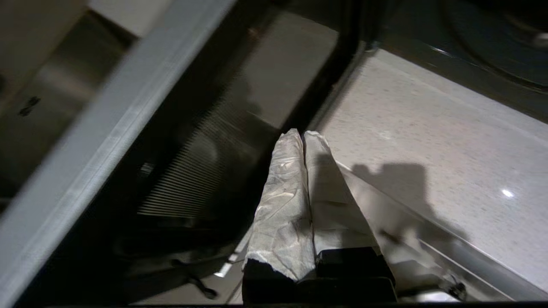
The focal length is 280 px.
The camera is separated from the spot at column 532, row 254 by 31.7 centimeters.
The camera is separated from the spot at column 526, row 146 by 34.2 centimeters.
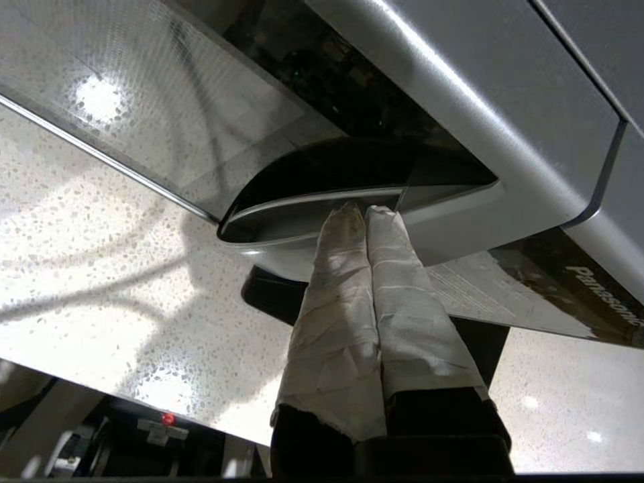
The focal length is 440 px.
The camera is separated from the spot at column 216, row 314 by 34.9 centimeters.
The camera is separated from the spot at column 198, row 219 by 34.2 centimeters.
